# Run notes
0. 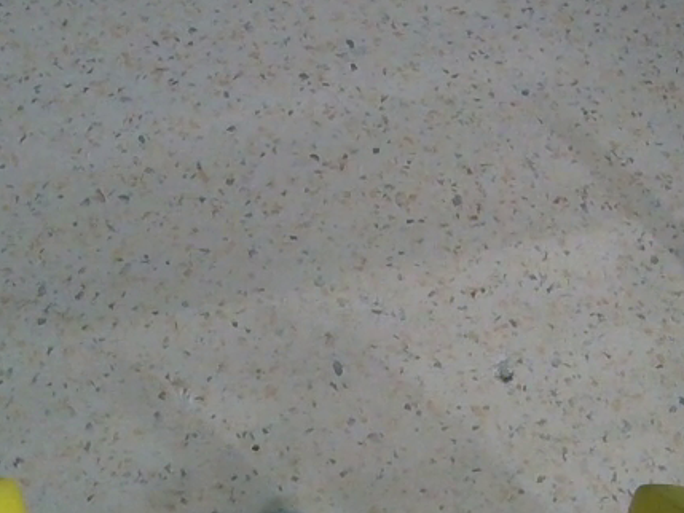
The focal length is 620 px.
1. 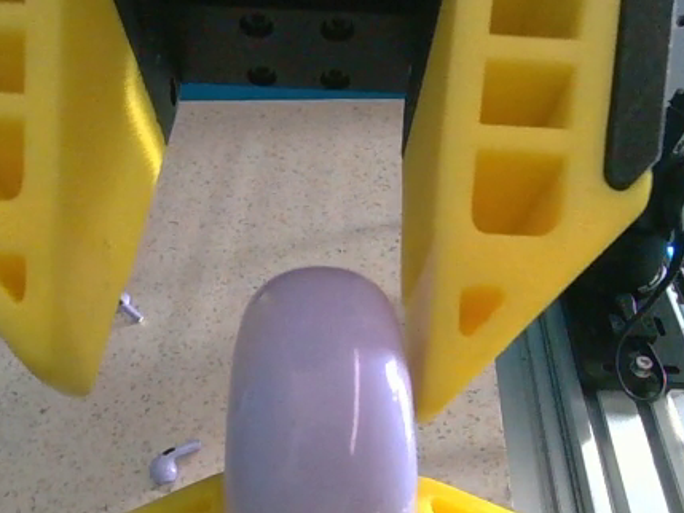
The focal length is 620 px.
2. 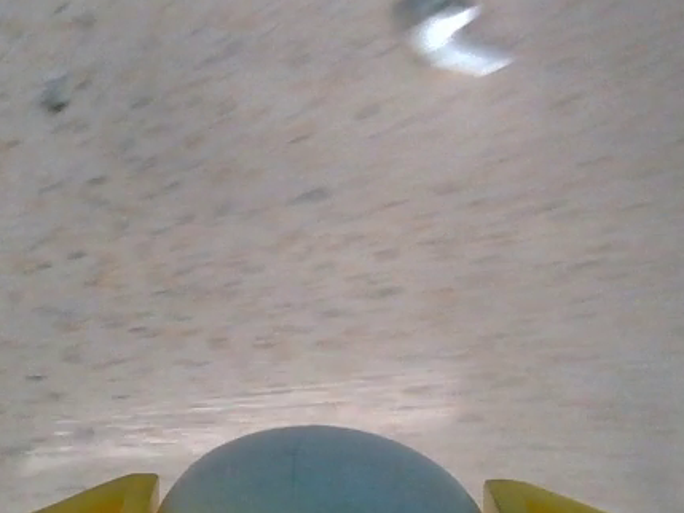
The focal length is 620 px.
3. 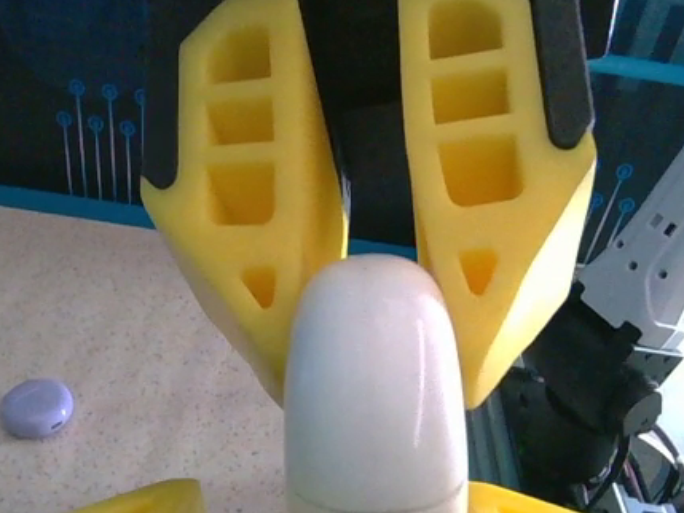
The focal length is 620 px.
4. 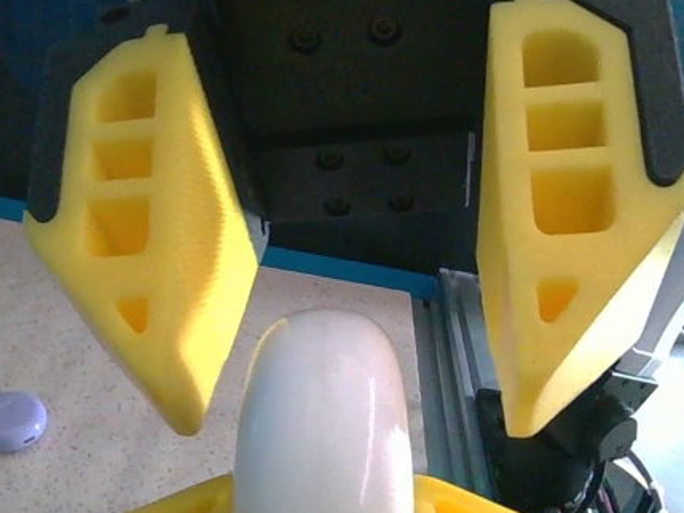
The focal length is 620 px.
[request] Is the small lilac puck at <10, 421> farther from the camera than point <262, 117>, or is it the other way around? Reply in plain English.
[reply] The small lilac puck at <10, 421> is further away.
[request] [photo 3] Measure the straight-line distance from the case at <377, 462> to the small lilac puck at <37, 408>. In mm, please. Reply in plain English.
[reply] ~438 mm
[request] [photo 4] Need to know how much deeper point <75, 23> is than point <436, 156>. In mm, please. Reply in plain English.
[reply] 492 mm more distance.
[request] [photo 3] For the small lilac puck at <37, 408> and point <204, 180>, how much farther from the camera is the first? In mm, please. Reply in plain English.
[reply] Roughly 341 mm farther from the camera.
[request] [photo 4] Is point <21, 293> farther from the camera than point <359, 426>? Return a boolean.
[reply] True
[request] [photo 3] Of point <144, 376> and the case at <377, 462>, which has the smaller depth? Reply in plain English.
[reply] The case at <377, 462>, I think.
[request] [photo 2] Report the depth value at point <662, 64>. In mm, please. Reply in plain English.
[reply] 200 mm from the camera.
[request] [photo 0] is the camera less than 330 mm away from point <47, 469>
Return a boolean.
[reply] True
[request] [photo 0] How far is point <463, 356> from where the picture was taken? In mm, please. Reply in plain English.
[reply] The depth is 238 mm.
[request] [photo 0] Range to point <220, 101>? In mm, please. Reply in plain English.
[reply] Around 259 mm.
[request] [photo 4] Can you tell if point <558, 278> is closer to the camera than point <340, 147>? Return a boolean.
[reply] True
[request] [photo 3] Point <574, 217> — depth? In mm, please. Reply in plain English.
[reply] Estimated at 87 mm.
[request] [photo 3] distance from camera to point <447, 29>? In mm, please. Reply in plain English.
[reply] I'd say 98 mm.
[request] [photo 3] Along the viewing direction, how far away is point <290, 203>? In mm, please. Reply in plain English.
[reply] Somewhere near 89 mm.
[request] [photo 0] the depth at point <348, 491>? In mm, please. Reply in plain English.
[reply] Approximately 217 mm.
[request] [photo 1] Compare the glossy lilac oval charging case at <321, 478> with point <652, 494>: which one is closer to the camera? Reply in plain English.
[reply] The glossy lilac oval charging case at <321, 478> sits closer.
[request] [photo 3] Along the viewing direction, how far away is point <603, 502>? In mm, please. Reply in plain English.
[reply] 457 mm from the camera.
